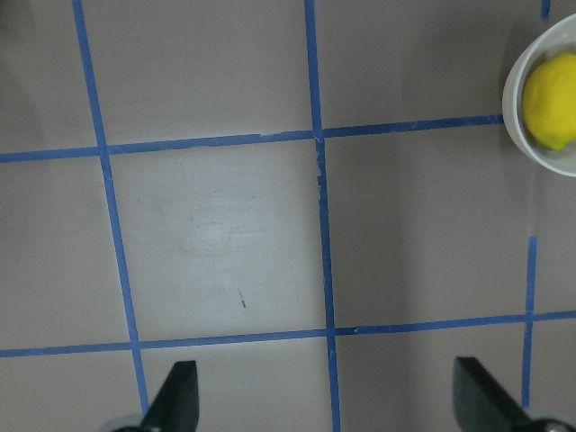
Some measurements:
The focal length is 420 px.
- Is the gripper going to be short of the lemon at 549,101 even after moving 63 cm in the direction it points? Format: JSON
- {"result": false}
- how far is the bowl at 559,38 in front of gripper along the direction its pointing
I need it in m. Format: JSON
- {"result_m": 0.269}
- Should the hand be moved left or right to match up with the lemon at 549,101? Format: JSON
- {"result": "right"}
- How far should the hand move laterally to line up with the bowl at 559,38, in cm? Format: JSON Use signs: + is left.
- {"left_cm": -24.6}
